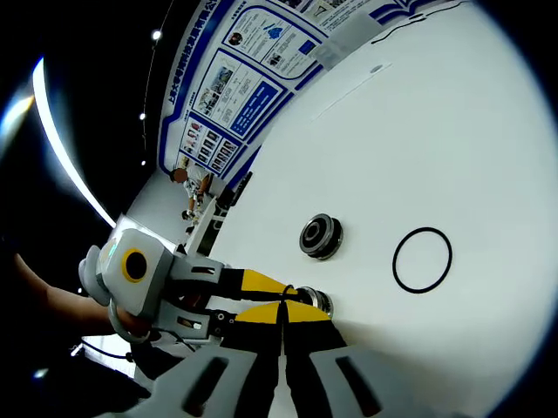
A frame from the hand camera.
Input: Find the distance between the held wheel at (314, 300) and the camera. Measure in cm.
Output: Roughly 13 centimeters.
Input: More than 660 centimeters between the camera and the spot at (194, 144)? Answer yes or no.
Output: No.
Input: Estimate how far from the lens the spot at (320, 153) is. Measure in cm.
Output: Roughly 30 centimeters.
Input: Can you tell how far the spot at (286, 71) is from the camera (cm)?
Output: Roughly 165 centimeters.
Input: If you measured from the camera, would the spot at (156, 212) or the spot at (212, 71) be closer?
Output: The spot at (212, 71).
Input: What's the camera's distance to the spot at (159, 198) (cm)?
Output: Roughly 392 centimeters.
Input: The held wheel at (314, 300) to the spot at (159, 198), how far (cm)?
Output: Roughly 494 centimeters.
